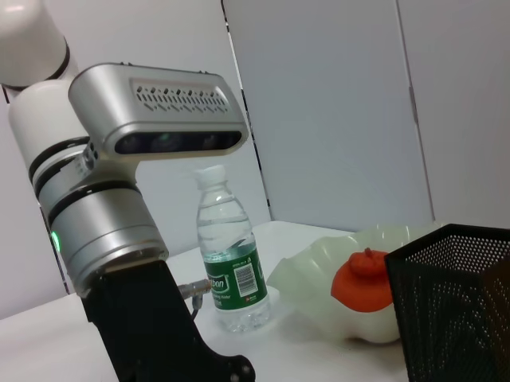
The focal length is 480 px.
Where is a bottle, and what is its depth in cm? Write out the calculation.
Location: (227, 243)
Opposite edges: (208, 168), (249, 329)
Size in pixels = √((249 - 208)² + (329 - 168)²) = 166 px
Actual size ≈ 17.7 cm
Distance = focal length · actual size / size in pixels = 480 · 17.7 / 166 = 51.2 cm
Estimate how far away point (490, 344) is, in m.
0.280
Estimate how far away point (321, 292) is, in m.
0.530
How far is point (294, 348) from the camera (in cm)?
45.7
